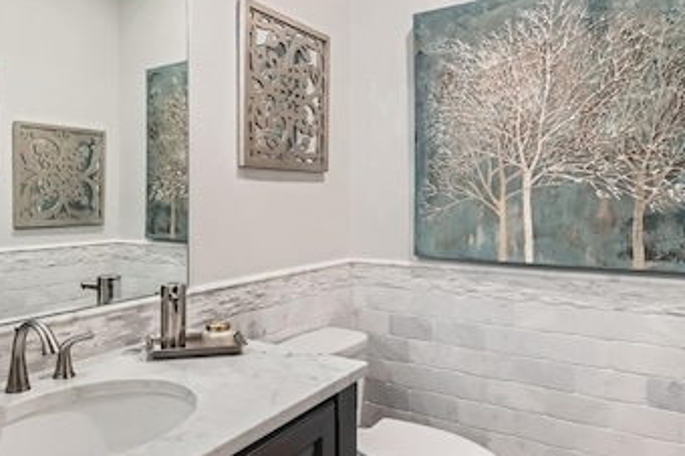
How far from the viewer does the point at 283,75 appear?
6.81 ft

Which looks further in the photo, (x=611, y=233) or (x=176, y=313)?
(x=611, y=233)

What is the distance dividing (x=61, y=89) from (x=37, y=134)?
142mm

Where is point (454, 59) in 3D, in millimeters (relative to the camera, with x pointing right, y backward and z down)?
(417, -2259, -651)

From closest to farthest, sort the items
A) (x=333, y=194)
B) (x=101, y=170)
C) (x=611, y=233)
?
(x=101, y=170), (x=611, y=233), (x=333, y=194)

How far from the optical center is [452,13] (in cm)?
226

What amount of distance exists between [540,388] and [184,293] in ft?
4.53

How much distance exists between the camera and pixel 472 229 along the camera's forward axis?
2275 millimetres

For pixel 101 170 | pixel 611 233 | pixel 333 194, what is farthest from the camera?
pixel 333 194

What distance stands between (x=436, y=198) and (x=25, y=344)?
159 centimetres

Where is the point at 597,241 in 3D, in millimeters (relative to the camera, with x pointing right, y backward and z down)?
(842, -2086, 37)

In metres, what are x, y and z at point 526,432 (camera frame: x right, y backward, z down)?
(0.65, -2.25, 0.74)

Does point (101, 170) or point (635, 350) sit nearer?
point (101, 170)

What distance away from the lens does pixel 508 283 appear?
7.40 feet

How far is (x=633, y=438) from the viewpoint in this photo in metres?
2.09

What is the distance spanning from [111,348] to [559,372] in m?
1.55

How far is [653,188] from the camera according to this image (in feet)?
6.53

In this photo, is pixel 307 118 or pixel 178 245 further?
pixel 307 118

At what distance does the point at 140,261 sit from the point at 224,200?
0.38 m

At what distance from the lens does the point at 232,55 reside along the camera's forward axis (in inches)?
72.7

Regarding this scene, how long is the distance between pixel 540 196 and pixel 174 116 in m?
1.31

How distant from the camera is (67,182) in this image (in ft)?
4.56

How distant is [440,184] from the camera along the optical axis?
2.32 metres
